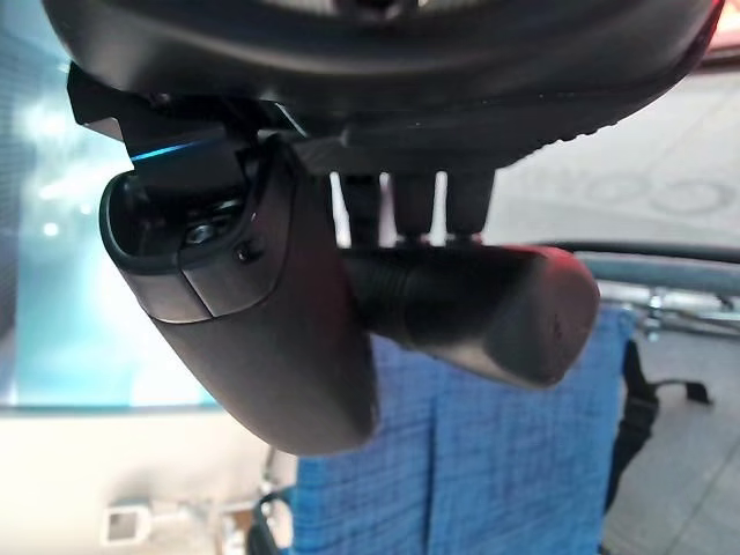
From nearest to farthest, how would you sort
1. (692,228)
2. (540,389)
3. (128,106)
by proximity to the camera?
(128,106), (540,389), (692,228)

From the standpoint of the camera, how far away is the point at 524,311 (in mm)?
63

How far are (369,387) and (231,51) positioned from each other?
0.066 m

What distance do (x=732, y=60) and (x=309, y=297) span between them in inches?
35.12

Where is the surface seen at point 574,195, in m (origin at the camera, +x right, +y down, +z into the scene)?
(0.477, -0.216, 0.816)

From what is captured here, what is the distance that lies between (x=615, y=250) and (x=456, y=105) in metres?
0.347

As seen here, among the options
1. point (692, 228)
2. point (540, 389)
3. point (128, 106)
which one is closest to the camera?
point (128, 106)

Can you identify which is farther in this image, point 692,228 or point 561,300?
point 692,228

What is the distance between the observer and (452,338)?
0.226 feet

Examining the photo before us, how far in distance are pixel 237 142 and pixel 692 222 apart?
2.689 feet

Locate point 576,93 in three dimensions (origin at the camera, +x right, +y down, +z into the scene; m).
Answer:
(0.028, -0.027, 0.048)

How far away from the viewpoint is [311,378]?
6.5 centimetres

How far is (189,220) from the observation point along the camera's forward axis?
0.179 ft

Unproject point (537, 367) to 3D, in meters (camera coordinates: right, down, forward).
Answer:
(0.032, 0.015, 0.066)

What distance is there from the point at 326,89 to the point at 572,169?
37.54 inches

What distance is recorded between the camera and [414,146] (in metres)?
0.061

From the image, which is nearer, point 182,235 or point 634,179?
point 182,235

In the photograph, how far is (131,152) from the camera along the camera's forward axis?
0.050 meters

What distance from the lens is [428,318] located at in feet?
0.239

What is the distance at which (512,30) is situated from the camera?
39 millimetres

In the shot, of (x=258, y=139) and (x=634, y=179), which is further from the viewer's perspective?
(x=634, y=179)

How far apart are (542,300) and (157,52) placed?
6.6 cm

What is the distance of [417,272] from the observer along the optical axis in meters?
0.077
